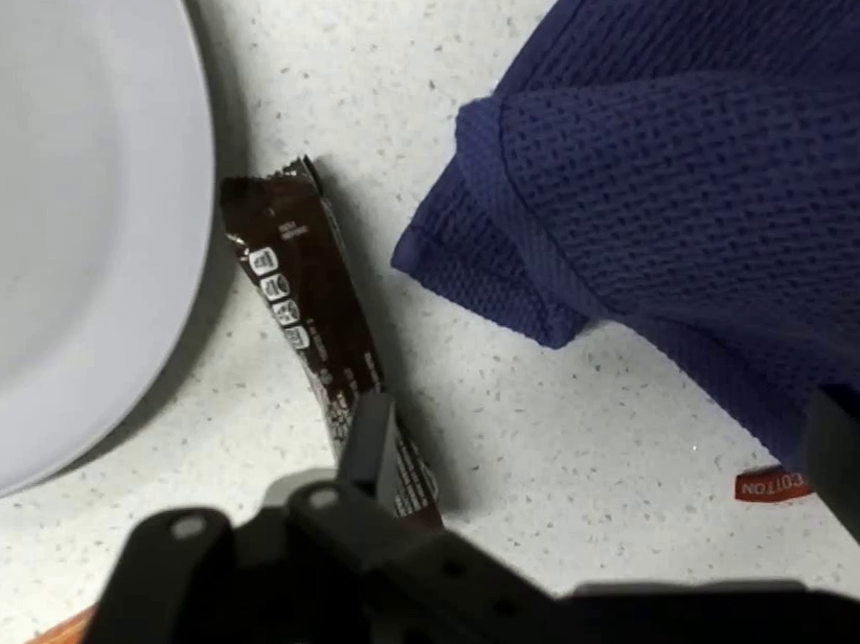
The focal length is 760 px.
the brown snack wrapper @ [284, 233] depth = 23.1 centimetres
